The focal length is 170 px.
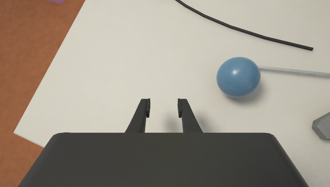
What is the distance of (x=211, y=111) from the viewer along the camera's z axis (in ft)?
0.602

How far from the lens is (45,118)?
21.6 centimetres

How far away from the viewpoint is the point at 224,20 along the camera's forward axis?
212mm

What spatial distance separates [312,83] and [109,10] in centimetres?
26.7

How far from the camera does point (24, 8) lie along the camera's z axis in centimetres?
169.0

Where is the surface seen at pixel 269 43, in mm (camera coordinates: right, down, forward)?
(118, -56, 193)

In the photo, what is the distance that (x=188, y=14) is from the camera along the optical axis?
0.224m

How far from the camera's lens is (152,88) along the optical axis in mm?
203

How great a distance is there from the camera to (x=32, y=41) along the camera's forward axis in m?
1.544

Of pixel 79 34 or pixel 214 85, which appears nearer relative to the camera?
pixel 214 85

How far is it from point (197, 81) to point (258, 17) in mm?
107

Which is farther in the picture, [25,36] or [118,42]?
[25,36]

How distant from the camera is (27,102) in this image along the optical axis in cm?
135.9

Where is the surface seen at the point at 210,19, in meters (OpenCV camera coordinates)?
(0.056, -0.092, 0.214)

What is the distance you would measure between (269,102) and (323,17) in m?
0.118

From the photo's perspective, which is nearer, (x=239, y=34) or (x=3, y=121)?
(x=239, y=34)
